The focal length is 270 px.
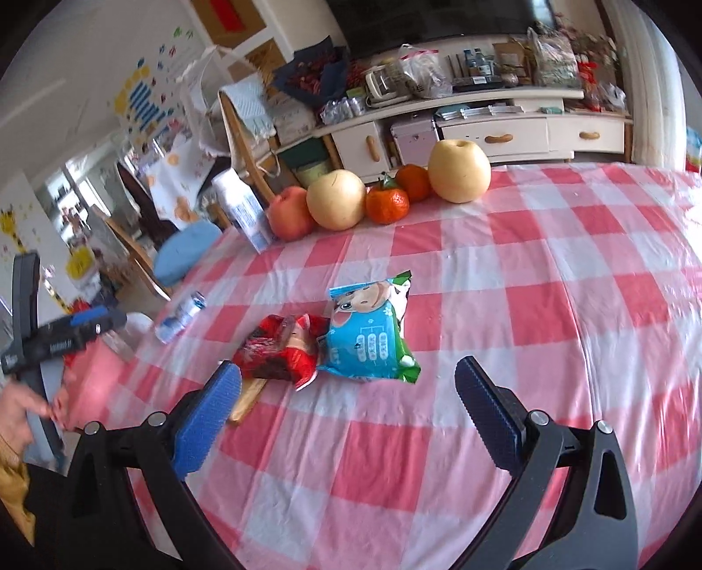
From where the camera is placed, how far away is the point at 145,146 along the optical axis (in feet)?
6.067

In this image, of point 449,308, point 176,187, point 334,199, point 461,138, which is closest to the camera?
point 449,308

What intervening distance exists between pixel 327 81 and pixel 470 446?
59.22 inches

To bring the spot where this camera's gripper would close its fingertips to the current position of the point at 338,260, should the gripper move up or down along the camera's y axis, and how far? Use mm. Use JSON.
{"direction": "up", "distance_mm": 67}

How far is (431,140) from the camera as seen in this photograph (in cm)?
109.7

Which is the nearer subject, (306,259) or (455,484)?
(455,484)

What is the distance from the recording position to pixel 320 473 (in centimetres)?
14.9

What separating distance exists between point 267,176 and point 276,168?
11.5 cm

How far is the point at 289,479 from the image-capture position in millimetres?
150

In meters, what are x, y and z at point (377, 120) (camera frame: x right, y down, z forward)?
(0.152, -0.828, 1.153)

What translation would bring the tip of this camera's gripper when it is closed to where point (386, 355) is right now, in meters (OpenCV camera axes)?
(0.023, 0.006, 0.032)

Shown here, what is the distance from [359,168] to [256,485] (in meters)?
1.439

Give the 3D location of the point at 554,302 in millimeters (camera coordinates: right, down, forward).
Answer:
(164, 13, 166)

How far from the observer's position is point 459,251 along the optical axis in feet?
0.814

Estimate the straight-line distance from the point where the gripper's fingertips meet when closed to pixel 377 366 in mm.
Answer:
40

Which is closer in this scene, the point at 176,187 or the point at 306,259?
the point at 306,259

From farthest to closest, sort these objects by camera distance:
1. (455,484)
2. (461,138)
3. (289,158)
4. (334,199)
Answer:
1. (289,158)
2. (461,138)
3. (334,199)
4. (455,484)

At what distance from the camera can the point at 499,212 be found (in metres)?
0.264

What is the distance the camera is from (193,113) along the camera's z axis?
0.996 meters

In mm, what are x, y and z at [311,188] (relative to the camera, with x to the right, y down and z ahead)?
(-46, -126, 331)

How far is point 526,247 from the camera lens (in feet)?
0.705

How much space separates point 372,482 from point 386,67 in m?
1.514

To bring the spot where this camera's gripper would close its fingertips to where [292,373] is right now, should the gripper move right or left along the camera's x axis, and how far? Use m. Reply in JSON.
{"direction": "left", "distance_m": 0.039}

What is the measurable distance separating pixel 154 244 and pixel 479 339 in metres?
2.022

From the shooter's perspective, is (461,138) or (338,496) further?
(461,138)

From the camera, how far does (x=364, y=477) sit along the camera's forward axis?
13.8cm

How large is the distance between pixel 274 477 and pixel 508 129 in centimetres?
143.8
